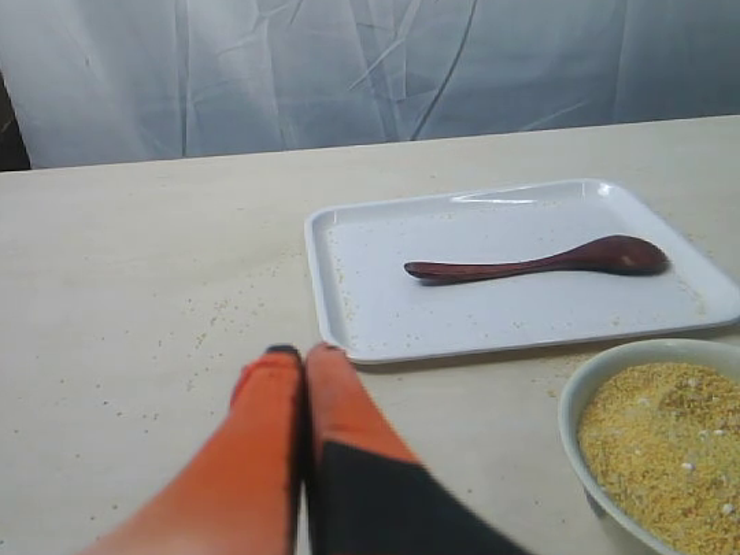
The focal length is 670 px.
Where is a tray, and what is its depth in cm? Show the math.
Location: (358, 314)
Edges: (313, 288), (699, 249)
Size in the image = sqrt((699 - 313)^2 + (288 - 249)^2) = 388 px
Actual size: about 27.6 cm
Depth = focal length * actual size / size in the image = 670 * 27.6 / 388 = 47.7 cm
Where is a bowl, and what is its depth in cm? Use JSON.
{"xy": [570, 425], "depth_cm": 32.1}
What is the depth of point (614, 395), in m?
0.345
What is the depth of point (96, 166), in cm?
74.6
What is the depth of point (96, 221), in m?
0.631
